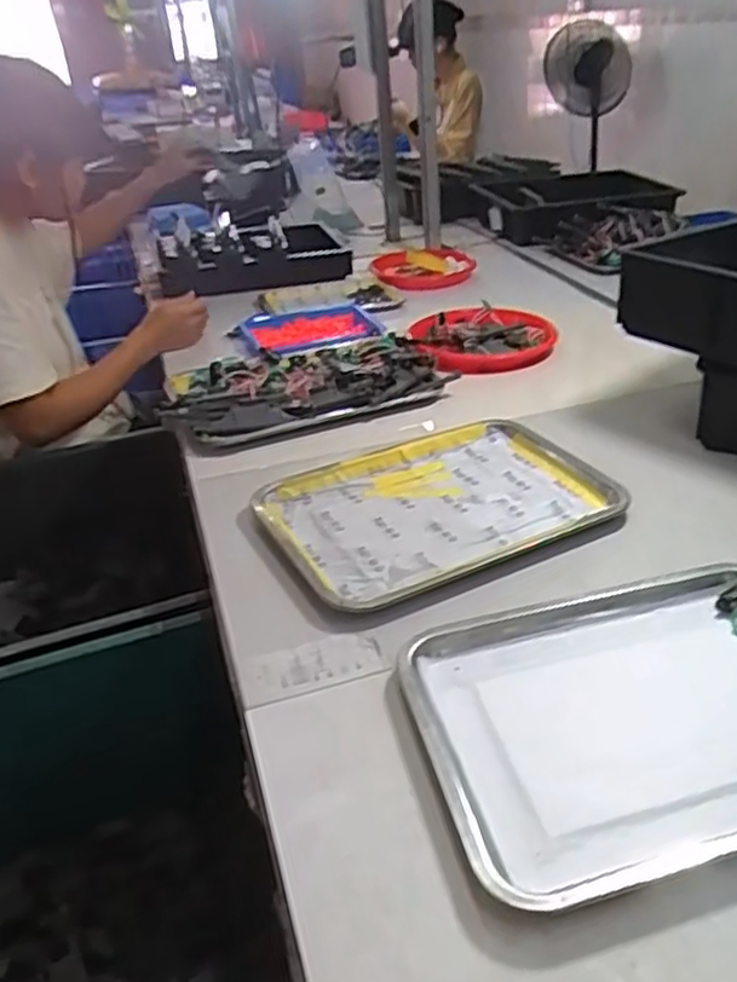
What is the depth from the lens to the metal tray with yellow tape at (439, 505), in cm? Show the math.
Opposite edges: (288, 562), (587, 465)
Real size across the line of sight ≈ 33.8 cm
Apparent size = √((587 − 288)² + (562 − 465)²) = 314 px
Focal length ≈ 790 px
Distance from the camera = focal length × real size ÷ apparent size = 790 × 33.8 ÷ 314 = 85.0 cm
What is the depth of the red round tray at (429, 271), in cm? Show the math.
Opposite edges: (371, 270), (476, 265)
Real size across the line of sight ≈ 21.9 cm
Apparent size = √((476 − 371)² + (270 − 265)²) = 105 px
Distance from the camera = focal length × real size ÷ apparent size = 790 × 21.9 ÷ 105 = 164.8 cm
